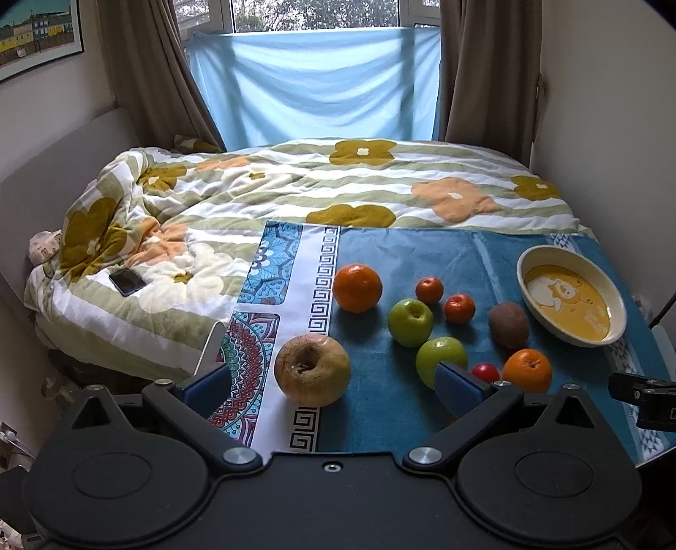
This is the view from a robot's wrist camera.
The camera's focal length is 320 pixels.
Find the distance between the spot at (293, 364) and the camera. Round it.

roughly 29 cm

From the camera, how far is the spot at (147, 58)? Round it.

roughly 109 cm

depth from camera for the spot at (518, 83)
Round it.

roughly 112 cm

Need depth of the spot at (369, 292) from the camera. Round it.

roughly 38 cm

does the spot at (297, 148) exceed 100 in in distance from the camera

nope

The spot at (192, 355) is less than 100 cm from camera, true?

yep

